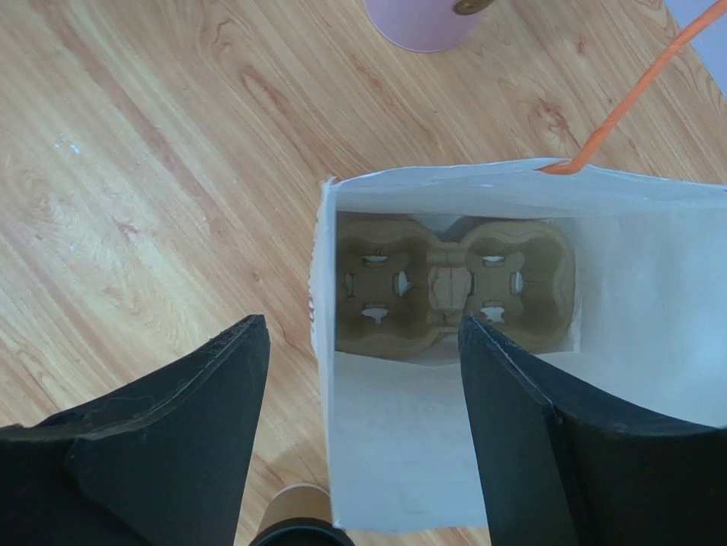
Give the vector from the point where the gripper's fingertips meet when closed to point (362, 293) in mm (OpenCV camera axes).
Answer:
(-1, 0, 259)

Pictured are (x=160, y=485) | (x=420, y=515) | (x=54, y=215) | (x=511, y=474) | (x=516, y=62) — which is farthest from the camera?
(x=516, y=62)

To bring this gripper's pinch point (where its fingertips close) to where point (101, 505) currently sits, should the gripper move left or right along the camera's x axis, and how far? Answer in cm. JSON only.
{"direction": "left", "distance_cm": 3.2}

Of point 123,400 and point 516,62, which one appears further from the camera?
point 516,62

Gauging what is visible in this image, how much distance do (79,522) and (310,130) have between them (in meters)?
0.39

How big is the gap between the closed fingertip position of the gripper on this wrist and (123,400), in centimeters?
7.8

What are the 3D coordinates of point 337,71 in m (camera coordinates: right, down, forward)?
(-0.022, -0.170, 0.412)

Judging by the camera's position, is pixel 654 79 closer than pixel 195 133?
No

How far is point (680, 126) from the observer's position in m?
0.45

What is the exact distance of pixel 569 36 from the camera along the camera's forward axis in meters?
0.43

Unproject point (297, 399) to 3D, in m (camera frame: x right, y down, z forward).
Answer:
(-0.056, 0.109, 0.422)

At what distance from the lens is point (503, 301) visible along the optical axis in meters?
0.41

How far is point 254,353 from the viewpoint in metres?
0.13

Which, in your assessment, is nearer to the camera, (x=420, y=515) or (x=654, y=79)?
(x=420, y=515)

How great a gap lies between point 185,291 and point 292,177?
0.428ft

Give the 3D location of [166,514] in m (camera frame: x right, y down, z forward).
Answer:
(-0.031, 0.038, 0.076)

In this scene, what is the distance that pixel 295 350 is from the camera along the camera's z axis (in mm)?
420

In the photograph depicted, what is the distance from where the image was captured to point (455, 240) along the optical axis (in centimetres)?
42.2

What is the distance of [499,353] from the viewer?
10.8 cm

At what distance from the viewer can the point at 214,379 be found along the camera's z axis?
0.321ft

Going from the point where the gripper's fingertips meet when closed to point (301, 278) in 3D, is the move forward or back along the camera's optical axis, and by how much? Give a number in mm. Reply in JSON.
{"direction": "forward", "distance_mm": 268}

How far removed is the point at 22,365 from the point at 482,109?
1.449 feet

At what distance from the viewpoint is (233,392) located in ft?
0.37

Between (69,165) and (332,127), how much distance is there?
21.5cm

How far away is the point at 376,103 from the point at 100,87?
226 millimetres

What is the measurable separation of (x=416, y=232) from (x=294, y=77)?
0.545 ft

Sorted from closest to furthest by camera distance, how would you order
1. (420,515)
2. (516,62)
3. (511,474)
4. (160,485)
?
(160,485) → (511,474) → (420,515) → (516,62)
